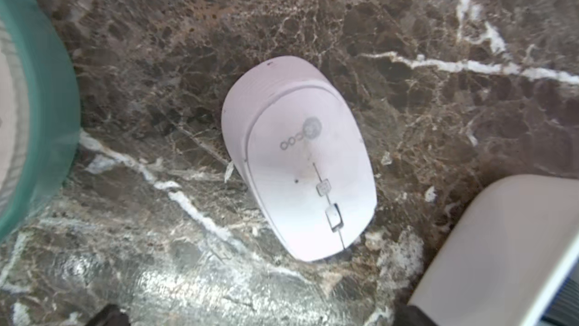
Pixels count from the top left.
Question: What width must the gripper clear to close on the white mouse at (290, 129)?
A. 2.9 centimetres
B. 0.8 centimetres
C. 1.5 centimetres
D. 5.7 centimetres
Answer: D

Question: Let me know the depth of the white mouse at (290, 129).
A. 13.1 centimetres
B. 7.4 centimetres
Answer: A

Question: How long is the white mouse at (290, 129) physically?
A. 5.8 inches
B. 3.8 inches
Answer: B

